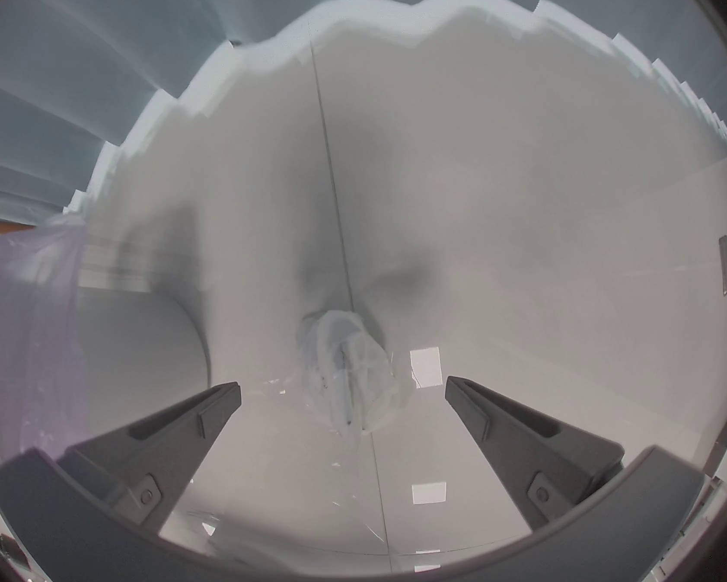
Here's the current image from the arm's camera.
1. Guess how far the spot at 272,174 is from the lens.
1: 0.11 m
2: 0.38 m
3: 0.21 m
3: 0.21 m
2. Give the depth of the spot at 269,368 relative to the camera.
1: 0.33 m
2: 0.21 m
3: 0.53 m
4: 0.83 m
2: 0.21 m
3. The spot at 525,152 is less than 0.41 m from camera, true?
1: Yes
2: No
1: Yes
4. Depth estimate for the spot at 284,444, please.
1: 0.31 m
2: 0.20 m
2: 0.20 m
5. Depth comparison between the spot at 535,209 and the spot at 275,397: which is farther?
1: the spot at 535,209
2: the spot at 275,397
2: the spot at 275,397
6. What's the camera's distance to the spot at 466,305?
1: 0.28 m
2: 0.42 m
3: 0.18 m
3: 0.18 m
